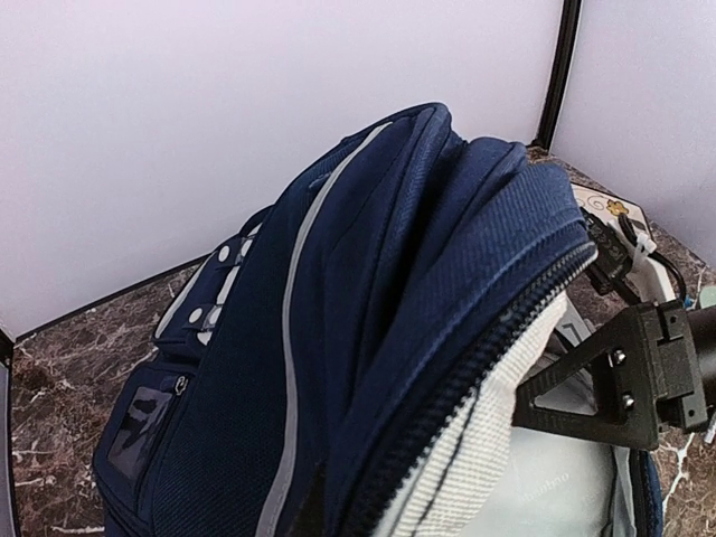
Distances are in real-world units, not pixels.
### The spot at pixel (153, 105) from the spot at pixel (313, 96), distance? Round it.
0.22m

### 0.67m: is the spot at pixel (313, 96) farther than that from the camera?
no

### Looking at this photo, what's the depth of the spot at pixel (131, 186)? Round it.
0.44m

